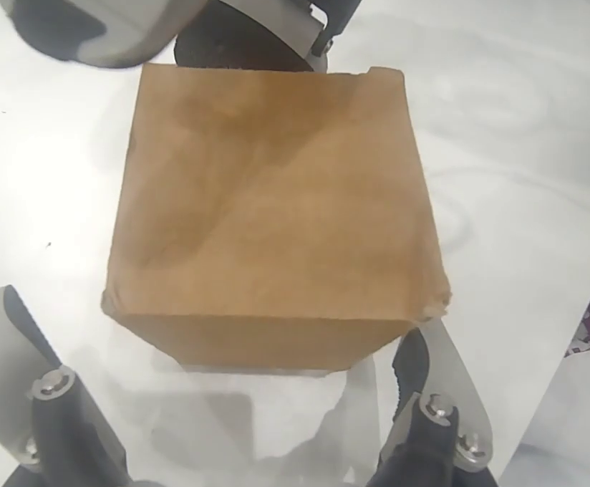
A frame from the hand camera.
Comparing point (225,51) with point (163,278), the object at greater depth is point (225,51).
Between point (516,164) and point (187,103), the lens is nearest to point (187,103).
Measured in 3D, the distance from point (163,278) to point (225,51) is 10.1 centimeters.
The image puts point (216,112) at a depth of 10.4 centimeters.
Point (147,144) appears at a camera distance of 9.6 centimeters.
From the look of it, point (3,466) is 11.2 centimeters from the camera.
